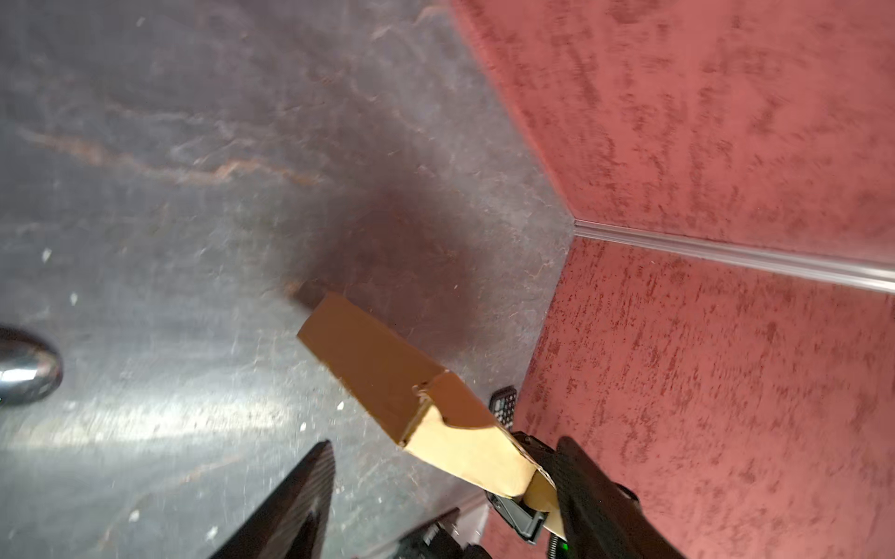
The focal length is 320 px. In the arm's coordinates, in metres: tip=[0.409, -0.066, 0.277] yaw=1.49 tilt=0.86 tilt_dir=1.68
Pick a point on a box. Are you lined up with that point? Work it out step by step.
Box: pixel (377, 372)
Spot straight below the gripper: (203, 271)
Offset right in the picture ≈ 0.059 m
Offset up in the picture ≈ -0.054 m
Picture right, in the arm's axes = (cos(yaw), sin(yaw)) = (cos(1.49), sin(1.49)) = (0.081, 0.997)
Picture up, in the arm's axes = (-sin(yaw), cos(yaw)) = (-0.997, 0.081)
Move = offset right × picture right + offset up × picture up = 0.059 × (0.081, 0.997) + (-0.054) × (-0.997, 0.081) = (0.059, 0.054) m
New position = tip + move = (0.409, -0.066) + (0.059, 0.054) = (0.468, -0.012) m
Length of the move = √(0.059² + 0.054²) = 0.080 m
Lined up (within 0.02 m)? 0.080 ≥ 0.02, so no
